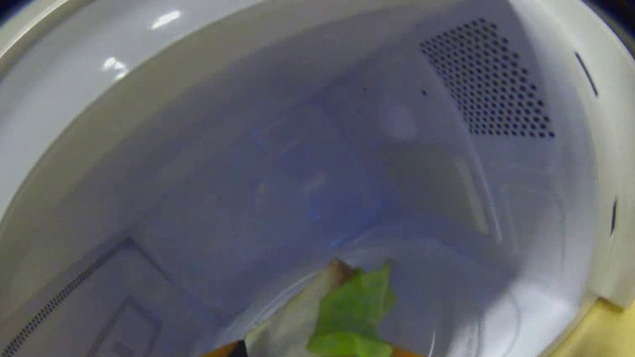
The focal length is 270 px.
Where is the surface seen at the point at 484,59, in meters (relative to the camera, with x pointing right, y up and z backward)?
(0.063, 0.057, -0.080)

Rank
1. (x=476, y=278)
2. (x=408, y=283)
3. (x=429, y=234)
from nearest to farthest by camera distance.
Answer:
1. (x=476, y=278)
2. (x=408, y=283)
3. (x=429, y=234)

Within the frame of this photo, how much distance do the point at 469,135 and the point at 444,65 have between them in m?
0.042

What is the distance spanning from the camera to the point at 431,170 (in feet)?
0.563

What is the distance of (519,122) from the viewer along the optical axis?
83 millimetres

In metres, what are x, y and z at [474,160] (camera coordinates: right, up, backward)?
(0.083, 0.015, -0.126)

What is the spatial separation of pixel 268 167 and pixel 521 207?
20.4 cm

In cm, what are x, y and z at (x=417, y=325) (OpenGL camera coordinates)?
(6.7, -10.4, -14.0)

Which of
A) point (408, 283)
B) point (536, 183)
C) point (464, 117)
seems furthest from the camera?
point (408, 283)

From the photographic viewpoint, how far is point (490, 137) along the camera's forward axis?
106mm

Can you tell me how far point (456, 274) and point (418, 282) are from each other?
1.20 inches

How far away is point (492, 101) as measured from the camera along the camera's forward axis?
9.1cm

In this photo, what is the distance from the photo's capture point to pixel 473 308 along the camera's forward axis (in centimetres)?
13.2

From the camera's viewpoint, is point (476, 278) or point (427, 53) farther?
point (476, 278)

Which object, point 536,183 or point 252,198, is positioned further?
point 252,198

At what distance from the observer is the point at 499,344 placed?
98mm

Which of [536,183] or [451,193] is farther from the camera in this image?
[451,193]

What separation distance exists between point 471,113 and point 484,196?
5.7cm

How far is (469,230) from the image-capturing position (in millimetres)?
162

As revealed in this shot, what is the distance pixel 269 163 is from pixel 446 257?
0.178 meters

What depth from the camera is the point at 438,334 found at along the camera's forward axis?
0.127 m

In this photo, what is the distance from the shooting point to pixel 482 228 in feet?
0.482

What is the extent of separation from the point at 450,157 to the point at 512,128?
0.057m
